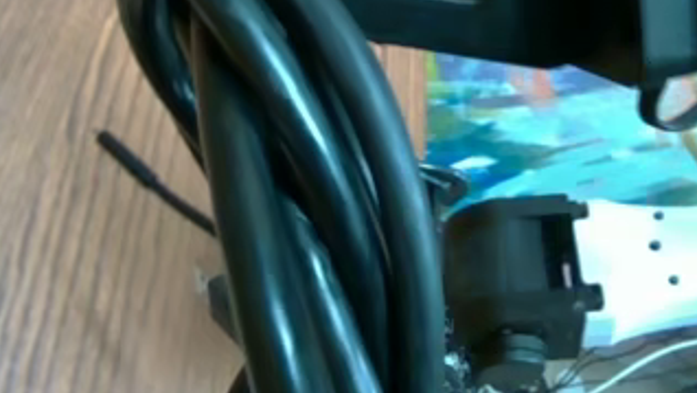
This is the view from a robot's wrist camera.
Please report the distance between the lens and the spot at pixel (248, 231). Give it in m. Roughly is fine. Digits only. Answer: 0.07
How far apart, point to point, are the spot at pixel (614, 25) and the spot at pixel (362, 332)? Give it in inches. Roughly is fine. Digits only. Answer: 3
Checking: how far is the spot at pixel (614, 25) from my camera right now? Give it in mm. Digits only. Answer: 111
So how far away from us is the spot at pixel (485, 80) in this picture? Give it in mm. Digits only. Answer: 1061
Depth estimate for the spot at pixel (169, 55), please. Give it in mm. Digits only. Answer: 87
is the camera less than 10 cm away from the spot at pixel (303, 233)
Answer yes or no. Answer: Yes.
